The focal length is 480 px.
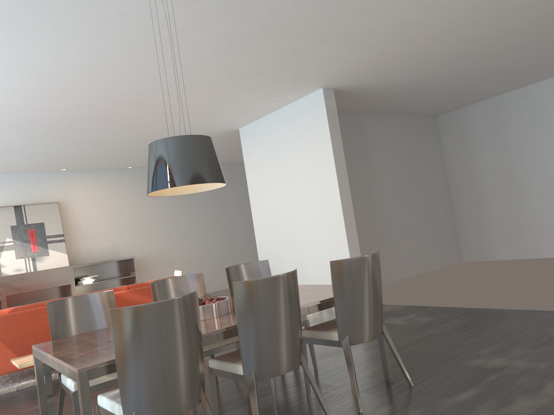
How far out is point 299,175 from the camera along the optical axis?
292 inches

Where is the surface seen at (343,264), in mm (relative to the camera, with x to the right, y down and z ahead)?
(439, 405, 3174)

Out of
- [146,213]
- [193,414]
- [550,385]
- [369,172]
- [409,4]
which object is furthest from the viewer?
[146,213]

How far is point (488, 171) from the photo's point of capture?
945 centimetres

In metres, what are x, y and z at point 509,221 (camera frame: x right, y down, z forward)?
(4.46, 0.36, 9.21)

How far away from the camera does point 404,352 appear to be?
4.20 metres

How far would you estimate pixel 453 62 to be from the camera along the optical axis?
659 cm

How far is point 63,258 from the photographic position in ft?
31.2

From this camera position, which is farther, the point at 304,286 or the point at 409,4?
the point at 409,4

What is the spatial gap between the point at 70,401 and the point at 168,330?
8.53ft

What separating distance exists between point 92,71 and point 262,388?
11.7 feet

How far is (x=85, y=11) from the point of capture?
12.3ft

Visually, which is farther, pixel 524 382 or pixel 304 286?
pixel 304 286

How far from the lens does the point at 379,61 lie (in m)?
6.06

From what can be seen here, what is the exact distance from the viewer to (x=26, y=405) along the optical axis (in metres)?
4.37

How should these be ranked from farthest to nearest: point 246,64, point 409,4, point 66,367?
point 246,64, point 409,4, point 66,367

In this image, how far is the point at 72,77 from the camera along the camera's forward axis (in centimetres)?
504

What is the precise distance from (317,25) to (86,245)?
749 centimetres

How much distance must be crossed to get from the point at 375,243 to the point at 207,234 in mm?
4800

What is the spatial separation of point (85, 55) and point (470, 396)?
431 cm

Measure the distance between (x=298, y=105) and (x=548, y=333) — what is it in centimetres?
456

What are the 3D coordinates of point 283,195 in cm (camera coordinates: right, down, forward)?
(11, -13, 777)

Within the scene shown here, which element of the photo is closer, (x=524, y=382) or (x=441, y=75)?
(x=524, y=382)
